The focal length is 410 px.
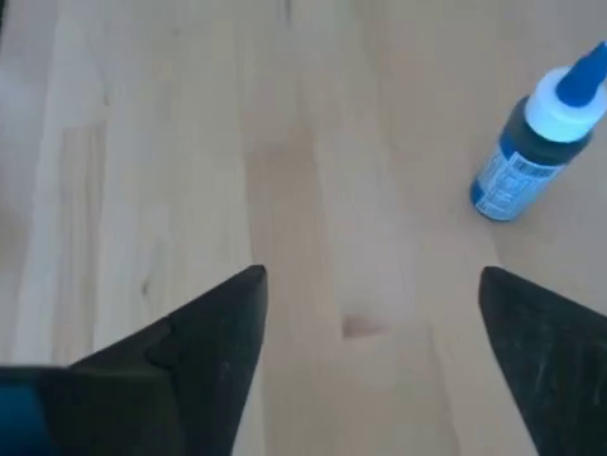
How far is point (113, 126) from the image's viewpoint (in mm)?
293

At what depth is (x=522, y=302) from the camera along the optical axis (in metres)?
0.08

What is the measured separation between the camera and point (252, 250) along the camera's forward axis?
246mm

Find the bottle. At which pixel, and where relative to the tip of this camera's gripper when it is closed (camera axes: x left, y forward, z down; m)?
[536, 139], offset (-0.081, 0.059, -0.056)

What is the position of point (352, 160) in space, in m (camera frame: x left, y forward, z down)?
(-0.032, 0.261, -0.043)

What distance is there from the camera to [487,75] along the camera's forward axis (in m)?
0.27

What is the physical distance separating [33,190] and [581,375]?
0.32 metres

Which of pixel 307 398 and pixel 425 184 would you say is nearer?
pixel 307 398

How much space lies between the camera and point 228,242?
250mm

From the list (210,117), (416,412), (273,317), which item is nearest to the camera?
(416,412)

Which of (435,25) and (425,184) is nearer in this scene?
(425,184)

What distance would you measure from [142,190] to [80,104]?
0.301ft

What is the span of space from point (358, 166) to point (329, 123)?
0.126 feet

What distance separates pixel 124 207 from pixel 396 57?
0.21 meters

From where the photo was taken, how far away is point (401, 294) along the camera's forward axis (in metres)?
0.22

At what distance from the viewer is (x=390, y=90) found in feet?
0.91

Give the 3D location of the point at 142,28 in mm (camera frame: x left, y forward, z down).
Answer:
(124, 325, -155)

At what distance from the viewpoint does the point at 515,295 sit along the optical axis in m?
0.09
